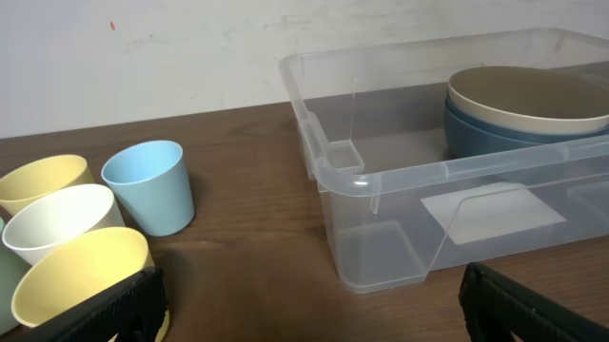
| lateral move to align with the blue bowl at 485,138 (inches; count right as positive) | +8 |
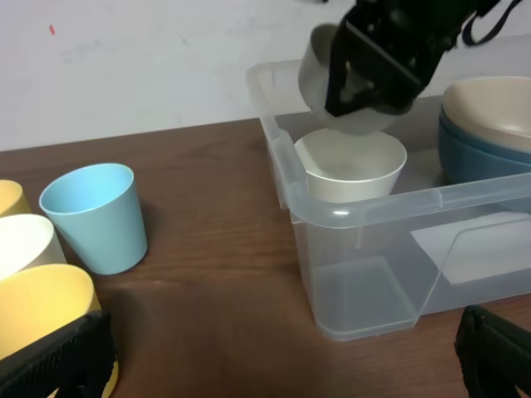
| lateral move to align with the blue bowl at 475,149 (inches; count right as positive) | +7 |
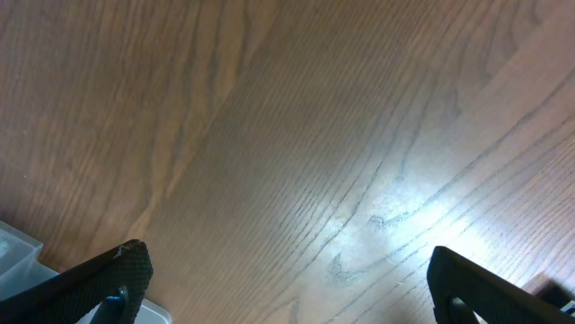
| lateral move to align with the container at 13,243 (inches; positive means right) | -12 |
